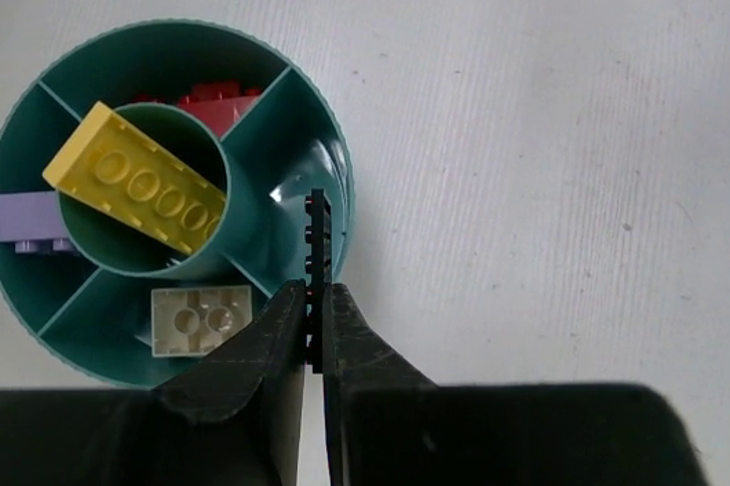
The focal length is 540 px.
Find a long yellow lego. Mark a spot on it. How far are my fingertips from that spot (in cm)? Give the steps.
Where the fingertips would meet: at (313, 293), depth ~ 14.9 cm
Long yellow lego: at (108, 165), depth ~ 18.7 cm
Forward = object depth - fingertip depth = 18.7 - 14.9 = 3.8 cm
Right of the fingertips ~ -7.3 cm
Down from the fingertips ~ -4.0 cm
Distance = sqrt(forward**2 + right**2 + down**2) = sqrt(3.8**2 + (-7.3)**2 + (-4.0)**2) = 9.2 cm
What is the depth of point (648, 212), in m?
0.304
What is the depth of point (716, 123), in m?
0.308
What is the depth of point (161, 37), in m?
0.228
